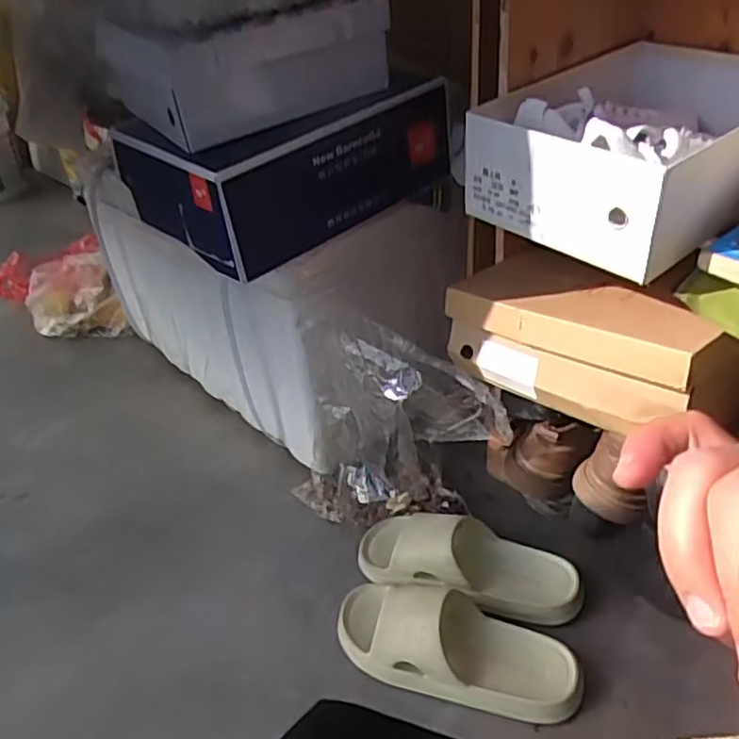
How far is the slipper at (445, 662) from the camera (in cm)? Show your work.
Opposite edges: (338, 615), (584, 684)
Physical size across the view ≈ 26.9 cm
Size in the image = √((584 − 338)² + (684 − 615)²) = 255 px
Focal length ≈ 680 px
Distance from the camera = focal length × physical size / size in the image = 680 × 26.9 / 255 = 71.7 cm
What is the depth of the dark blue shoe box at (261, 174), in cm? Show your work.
Opposite edges: (120, 181), (449, 134)
Physical size across the view ≈ 37.9 cm
Size in the image = √((449 − 120)² + (181 − 134)²) = 332 px
Distance from the camera = focal length × physical size / size in the image = 680 × 37.9 / 332 = 77.6 cm
